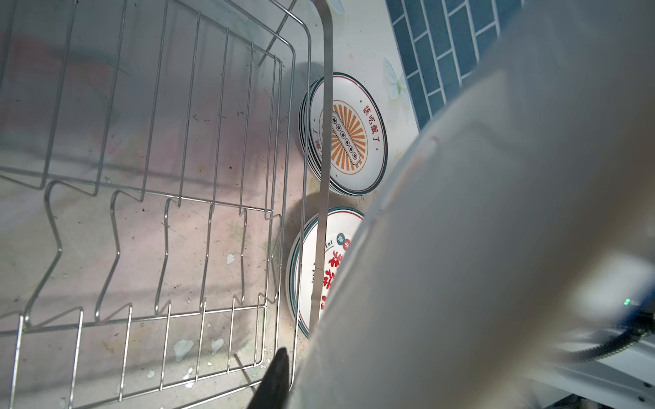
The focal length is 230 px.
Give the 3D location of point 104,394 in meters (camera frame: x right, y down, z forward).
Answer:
(-0.195, 0.144, 0.207)

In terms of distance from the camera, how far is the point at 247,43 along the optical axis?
0.308 metres

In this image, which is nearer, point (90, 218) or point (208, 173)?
point (90, 218)

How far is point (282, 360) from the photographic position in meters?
0.090

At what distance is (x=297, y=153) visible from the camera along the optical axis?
34.9 cm

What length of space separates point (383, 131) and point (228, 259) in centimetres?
33.2

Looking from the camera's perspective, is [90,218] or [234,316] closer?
[90,218]

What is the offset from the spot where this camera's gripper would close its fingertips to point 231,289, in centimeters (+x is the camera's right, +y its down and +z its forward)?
(-10.6, 2.5, 18.7)

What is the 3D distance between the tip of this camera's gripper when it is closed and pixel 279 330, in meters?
0.246

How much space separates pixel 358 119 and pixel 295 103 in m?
0.110

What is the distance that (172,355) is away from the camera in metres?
0.241

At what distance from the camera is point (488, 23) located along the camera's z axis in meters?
0.456

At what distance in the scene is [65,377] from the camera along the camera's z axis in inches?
7.60

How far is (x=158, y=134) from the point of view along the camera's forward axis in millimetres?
242

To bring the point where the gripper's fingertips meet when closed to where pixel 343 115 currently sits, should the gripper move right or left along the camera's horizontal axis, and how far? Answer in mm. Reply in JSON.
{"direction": "right", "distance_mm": 41}

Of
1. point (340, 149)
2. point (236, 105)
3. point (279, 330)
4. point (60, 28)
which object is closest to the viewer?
point (60, 28)

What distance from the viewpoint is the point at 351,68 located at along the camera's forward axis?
17.10 inches

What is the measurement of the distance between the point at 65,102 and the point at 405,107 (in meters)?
0.573

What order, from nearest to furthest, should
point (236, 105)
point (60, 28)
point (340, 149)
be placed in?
point (60, 28), point (236, 105), point (340, 149)

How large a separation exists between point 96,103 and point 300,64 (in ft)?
0.865

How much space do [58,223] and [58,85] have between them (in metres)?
0.112

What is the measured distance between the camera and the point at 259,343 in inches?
11.80

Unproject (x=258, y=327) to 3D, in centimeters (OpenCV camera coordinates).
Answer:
(-7.8, 12.6, 30.0)

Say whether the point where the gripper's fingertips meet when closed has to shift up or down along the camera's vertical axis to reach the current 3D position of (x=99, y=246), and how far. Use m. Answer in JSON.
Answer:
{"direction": "up", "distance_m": 0.032}

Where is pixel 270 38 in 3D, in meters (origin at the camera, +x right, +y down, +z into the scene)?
(-0.070, -0.251, 0.332)

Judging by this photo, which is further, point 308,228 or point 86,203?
point 308,228

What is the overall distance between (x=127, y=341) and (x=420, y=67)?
2.385 feet
